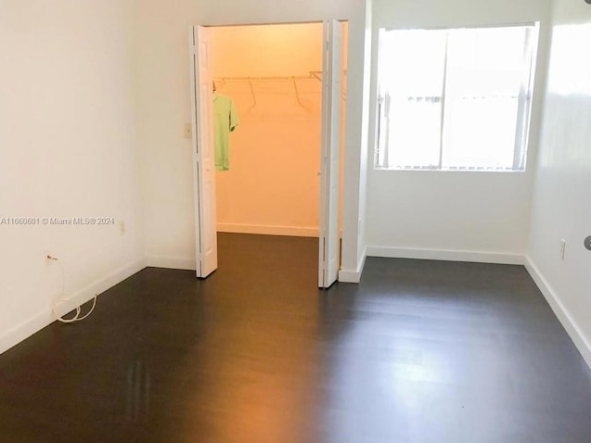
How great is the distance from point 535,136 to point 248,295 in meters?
3.08

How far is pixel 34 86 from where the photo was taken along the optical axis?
9.83 ft

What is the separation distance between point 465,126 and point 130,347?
3.68m

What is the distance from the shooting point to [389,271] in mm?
4552

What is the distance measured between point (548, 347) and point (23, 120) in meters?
3.54

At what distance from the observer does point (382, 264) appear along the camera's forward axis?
476 centimetres

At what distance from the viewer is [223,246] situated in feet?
17.9

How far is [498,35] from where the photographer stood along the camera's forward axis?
14.8 feet

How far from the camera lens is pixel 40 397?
93.7 inches

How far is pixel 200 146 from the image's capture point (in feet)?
13.2

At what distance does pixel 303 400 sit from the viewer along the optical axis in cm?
238

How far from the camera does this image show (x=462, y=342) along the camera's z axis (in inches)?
120

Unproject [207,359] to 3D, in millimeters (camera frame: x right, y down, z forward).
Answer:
(-518, 809, 2794)

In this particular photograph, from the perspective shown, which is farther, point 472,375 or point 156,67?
point 156,67

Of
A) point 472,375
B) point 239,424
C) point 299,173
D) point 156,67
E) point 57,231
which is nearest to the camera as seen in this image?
point 239,424

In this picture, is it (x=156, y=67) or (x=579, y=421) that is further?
(x=156, y=67)

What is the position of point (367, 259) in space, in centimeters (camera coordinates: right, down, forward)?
(75, 39, 496)

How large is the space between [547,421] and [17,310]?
3.02 metres

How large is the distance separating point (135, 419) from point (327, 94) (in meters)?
2.61

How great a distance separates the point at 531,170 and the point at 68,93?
409 cm

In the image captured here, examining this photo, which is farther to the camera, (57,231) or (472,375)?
(57,231)

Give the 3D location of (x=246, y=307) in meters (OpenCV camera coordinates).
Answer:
(-0.37, 0.65, 3.61)

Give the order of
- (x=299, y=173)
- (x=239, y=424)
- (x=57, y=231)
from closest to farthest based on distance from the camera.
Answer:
(x=239, y=424) < (x=57, y=231) < (x=299, y=173)
